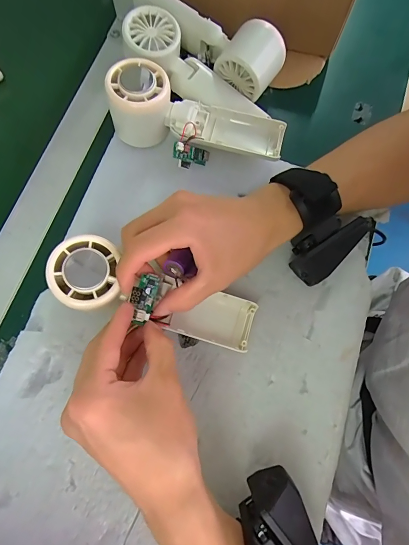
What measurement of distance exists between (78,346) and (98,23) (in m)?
0.493

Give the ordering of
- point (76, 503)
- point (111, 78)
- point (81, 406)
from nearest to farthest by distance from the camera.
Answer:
point (81, 406), point (76, 503), point (111, 78)

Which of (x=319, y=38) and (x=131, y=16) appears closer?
(x=131, y=16)

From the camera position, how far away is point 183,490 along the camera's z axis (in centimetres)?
18.7

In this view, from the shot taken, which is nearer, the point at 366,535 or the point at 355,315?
the point at 355,315

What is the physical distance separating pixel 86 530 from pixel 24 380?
0.123m

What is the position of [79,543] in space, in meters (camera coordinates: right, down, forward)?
(-0.092, 0.200, 0.245)

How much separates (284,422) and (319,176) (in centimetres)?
19.8

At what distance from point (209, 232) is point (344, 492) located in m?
0.360

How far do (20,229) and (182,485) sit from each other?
261mm

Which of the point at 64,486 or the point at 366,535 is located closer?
the point at 64,486

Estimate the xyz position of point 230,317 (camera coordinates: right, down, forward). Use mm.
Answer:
(22, 39, 286)

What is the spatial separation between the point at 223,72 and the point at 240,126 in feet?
0.193

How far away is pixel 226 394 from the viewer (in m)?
0.278

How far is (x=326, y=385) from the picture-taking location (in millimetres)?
280

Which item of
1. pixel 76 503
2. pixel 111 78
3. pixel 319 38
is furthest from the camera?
pixel 319 38

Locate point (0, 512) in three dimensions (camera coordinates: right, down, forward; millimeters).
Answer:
(-152, 179, 247)

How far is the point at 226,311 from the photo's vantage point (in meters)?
0.285

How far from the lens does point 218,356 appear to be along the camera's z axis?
284mm

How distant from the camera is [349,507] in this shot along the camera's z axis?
36.3 centimetres

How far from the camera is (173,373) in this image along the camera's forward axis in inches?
8.54

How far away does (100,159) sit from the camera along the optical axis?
33.0 centimetres

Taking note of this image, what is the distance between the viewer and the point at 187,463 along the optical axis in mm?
191
